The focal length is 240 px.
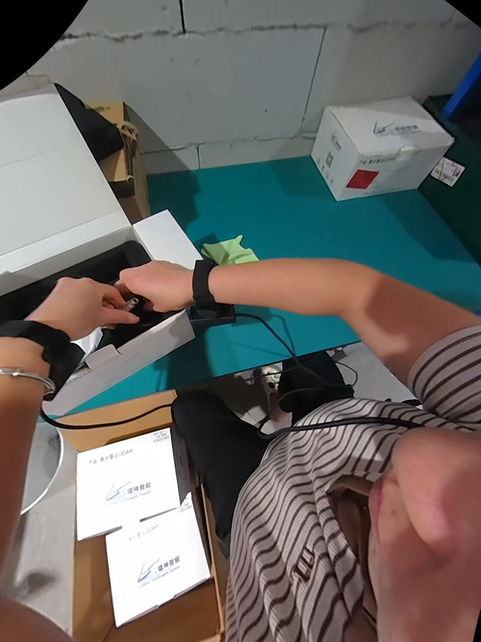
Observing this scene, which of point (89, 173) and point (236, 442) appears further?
point (236, 442)

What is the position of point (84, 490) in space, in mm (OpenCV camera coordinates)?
(-430, 465, 648)

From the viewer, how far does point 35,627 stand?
15.1 centimetres

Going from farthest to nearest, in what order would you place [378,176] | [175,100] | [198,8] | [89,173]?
[378,176]
[175,100]
[198,8]
[89,173]

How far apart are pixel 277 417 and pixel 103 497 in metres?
0.67

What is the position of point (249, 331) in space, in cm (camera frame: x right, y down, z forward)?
(1.8, 2.2, 48.0)

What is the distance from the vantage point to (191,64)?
50.1 centimetres

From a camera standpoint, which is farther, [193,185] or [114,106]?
[193,185]

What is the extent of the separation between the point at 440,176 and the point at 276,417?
1.00m

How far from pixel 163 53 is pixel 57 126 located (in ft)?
0.98

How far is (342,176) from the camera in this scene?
2.044 feet

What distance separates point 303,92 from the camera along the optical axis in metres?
0.60

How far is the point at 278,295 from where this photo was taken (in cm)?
30.8

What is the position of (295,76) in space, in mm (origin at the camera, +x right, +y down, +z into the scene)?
(132, -590, 568)

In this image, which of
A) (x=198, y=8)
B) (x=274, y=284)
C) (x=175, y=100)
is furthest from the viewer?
(x=175, y=100)

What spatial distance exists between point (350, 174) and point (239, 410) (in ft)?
3.27

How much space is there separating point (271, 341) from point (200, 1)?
641 millimetres

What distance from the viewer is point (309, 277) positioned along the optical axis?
293mm

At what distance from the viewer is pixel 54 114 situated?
0.35 metres

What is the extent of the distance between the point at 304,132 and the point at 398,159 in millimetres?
275

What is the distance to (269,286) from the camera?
0.30 metres

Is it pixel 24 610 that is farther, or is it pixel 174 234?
pixel 174 234

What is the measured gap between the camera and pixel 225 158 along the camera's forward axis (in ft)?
2.28
